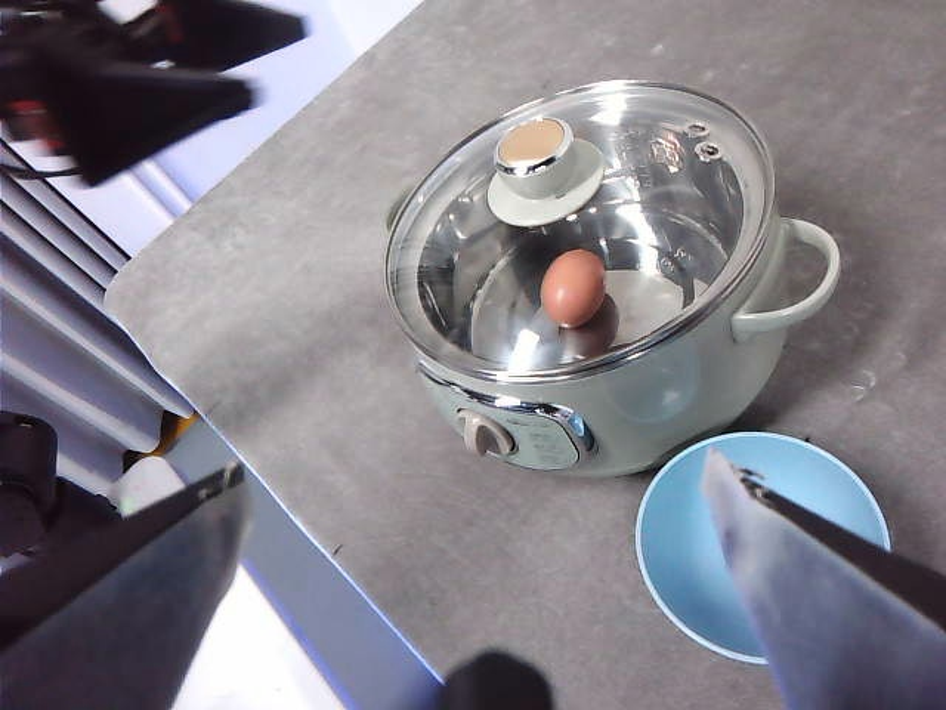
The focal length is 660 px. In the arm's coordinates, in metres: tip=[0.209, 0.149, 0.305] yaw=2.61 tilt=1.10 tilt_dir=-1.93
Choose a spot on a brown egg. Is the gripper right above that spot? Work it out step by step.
Brown egg: pixel (572, 287)
Going straight down, the gripper lands: below the image
Offset right in the image ≈ -0.001 m
Offset up in the image ≈ 0.242 m
Image right, in the arm's axes = (cos(yaw), sin(yaw)) = (cos(2.61), sin(2.61)) = (-0.862, 0.507)
Image up, in the arm's axes = (-sin(yaw), cos(yaw)) = (-0.507, -0.862)
Move = offset right × image right + offset up × image up = -0.001 × (-0.862, 0.507) + 0.242 × (-0.507, -0.862) = (-0.122, -0.209) m
New position = tip + move = (0.209, 0.149) + (-0.122, -0.209) = (0.087, -0.060) m
Distance to move = √((-0.122)² + (-0.209)²) = 0.242 m
Lined up (within 0.02 m)? 0.242 ≥ 0.02, so no
